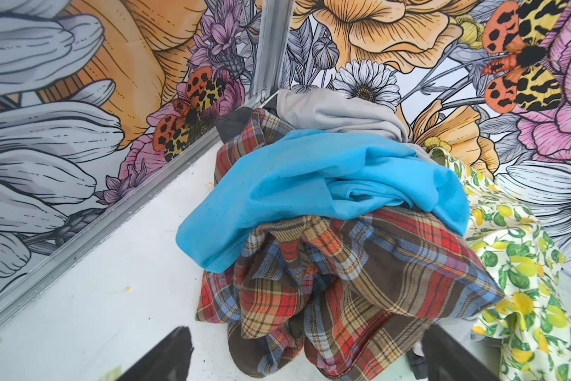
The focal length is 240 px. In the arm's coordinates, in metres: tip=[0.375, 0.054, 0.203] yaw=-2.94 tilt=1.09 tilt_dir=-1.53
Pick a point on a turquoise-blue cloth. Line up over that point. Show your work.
Turquoise-blue cloth: pixel (320, 173)
Where the gripper would land: (258, 364)
Offset right in the picture: about 0.021 m
Offset up in the picture: about 0.112 m
Picture right, in the arm's axes = (cos(yaw), sin(yaw)) = (cos(-2.94), sin(-2.94)) = (-0.980, -0.200)
Picture up, in the arm's axes = (-sin(yaw), cos(yaw)) = (0.200, -0.980)
Move = offset right * picture right + offset up * picture up = 0.021 * (-0.980, -0.200) + 0.112 * (0.200, -0.980) = (0.002, -0.114) m
New position = tip + move = (0.375, 0.054) + (0.002, -0.114) = (0.377, -0.060) m
Length of the move = sqrt(0.002^2 + (-0.114)^2) = 0.114 m
Lined up before moving (within 0.02 m)? 0.114 >= 0.02, so no
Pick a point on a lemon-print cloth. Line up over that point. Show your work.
Lemon-print cloth: pixel (554, 368)
Where the gripper would land: (258, 364)
Offset right in the picture: about 0.345 m
Offset up in the picture: about -0.005 m
Picture right, in the arm's axes = (cos(yaw), sin(yaw)) = (cos(-2.94), sin(-2.94)) = (-0.980, -0.200)
Picture up, in the arm's axes = (-sin(yaw), cos(yaw)) = (0.200, -0.980)
Move = offset right * picture right + offset up * picture up = 0.345 * (-0.980, -0.200) + (-0.005) * (0.200, -0.980) = (-0.339, -0.064) m
New position = tip + move = (0.375, 0.054) + (-0.339, -0.064) = (0.036, -0.010) m
Length of the move = sqrt((-0.339)^2 + (-0.064)^2) = 0.345 m
Lined up before moving (within 0.02 m)? 0.345 >= 0.02, so no
